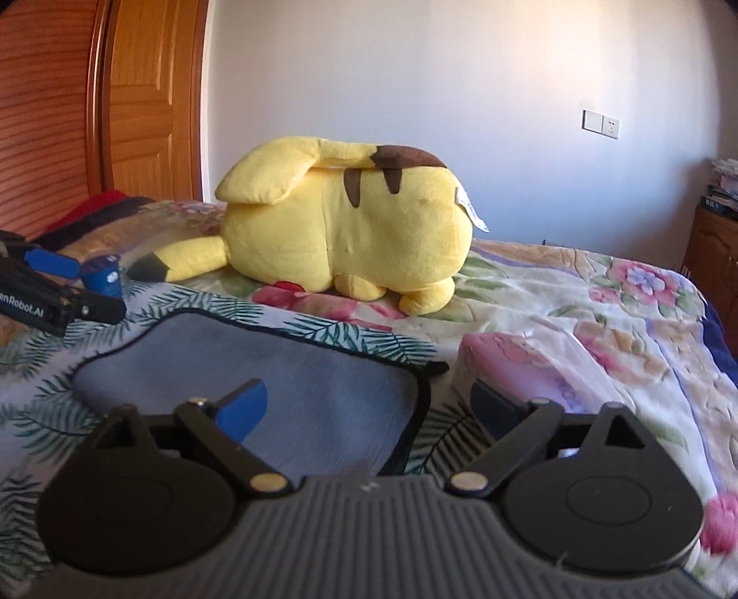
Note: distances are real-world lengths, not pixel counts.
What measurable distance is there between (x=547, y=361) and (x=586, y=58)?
1.419 m

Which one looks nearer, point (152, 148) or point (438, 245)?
point (438, 245)

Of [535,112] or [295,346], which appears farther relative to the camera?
[535,112]

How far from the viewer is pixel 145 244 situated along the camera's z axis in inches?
22.12

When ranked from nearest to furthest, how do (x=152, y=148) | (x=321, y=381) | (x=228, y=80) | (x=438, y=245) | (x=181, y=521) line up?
(x=181, y=521), (x=321, y=381), (x=438, y=245), (x=152, y=148), (x=228, y=80)

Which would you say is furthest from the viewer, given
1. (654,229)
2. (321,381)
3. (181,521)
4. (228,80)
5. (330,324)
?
(228,80)

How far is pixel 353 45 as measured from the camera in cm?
115.1

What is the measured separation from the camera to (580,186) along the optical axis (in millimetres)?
1145

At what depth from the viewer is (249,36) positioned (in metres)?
1.217

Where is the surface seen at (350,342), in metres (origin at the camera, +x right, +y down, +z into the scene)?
(-0.020, 0.041, 0.348)

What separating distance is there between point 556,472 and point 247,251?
0.461m

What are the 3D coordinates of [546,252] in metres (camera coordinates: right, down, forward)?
(0.361, -0.101, 0.630)

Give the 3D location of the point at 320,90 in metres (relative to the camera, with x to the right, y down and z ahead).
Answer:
(-0.218, -0.928, 1.282)

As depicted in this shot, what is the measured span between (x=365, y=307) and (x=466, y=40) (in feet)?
4.122

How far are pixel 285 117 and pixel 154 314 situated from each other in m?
1.353

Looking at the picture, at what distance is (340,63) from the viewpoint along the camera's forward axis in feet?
3.951

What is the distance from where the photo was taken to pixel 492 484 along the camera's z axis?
0.055 meters

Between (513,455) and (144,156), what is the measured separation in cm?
169.0

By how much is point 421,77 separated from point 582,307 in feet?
3.742

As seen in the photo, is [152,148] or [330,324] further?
[152,148]

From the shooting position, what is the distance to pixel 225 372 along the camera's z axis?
27.3cm

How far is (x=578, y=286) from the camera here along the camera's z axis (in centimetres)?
53.7

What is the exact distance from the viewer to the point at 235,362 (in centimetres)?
28.9
